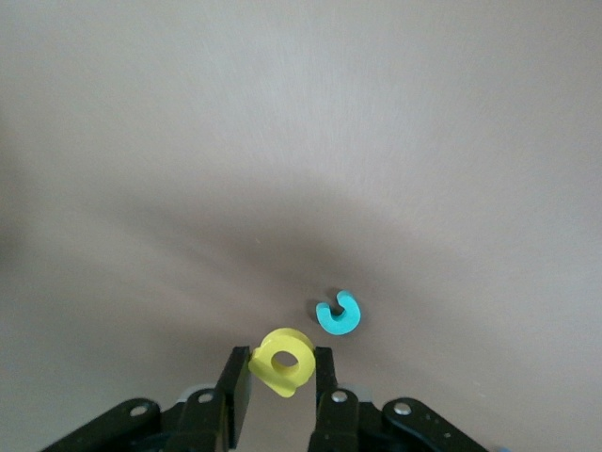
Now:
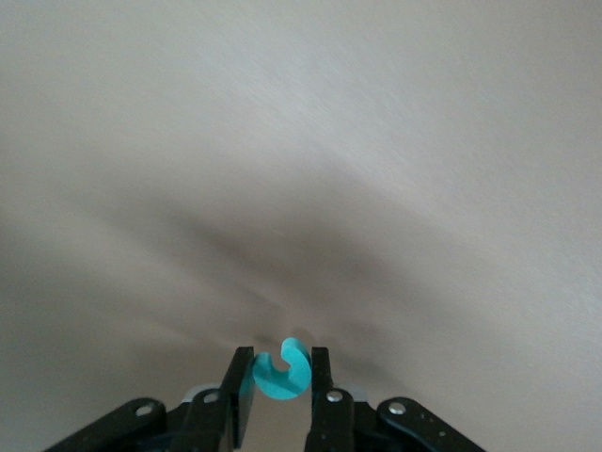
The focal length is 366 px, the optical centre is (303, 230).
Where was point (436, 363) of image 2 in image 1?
[435, 271]
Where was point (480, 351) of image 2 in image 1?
[472, 259]
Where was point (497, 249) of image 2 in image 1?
[481, 166]
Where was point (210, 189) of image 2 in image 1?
[233, 125]
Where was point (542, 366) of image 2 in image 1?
[526, 270]
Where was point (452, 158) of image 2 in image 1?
[439, 88]
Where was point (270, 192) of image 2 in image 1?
[284, 125]
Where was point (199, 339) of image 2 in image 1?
[228, 259]
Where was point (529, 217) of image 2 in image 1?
[507, 136]
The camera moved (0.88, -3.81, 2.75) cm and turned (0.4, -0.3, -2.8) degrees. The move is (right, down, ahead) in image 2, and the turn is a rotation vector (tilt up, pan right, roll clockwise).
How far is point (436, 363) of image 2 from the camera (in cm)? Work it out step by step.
Match in image 1: (435, 271)
Lens distortion: small
With the camera's turn undone = (435, 271) rotated by (-0.4, 0.3, 2.8) degrees = (435, 280)
Disparity in y = 280 − 363 = -83 px
Pixels from centre = 280 − 230 = 50 px
Depth = (focal length × move down − pixels from centre × move ahead) / disparity = (366 × (-3.81) − 50 × 2.75) / (-83) = (-1394.46 − 137.5) / (-83) = -1531.96 / (-83) = 18.5 cm
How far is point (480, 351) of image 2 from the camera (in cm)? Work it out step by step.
Match in image 1: (472, 259)
Lens distortion: small
With the camera's turn undone = (472, 259) rotated by (-0.4, 0.3, 2.8) degrees = (473, 270)
Disparity in y = 270 − 351 = -81 px
Pixels from centre = 270 − 230 = 40 px
Depth = (focal length × move down − pixels from centre × move ahead) / disparity = (366 × (-3.81) − 40 × 2.75) / (-81) = (-1394.46 − 110) / (-81) = -1504.46 / (-81) = 18.6 cm
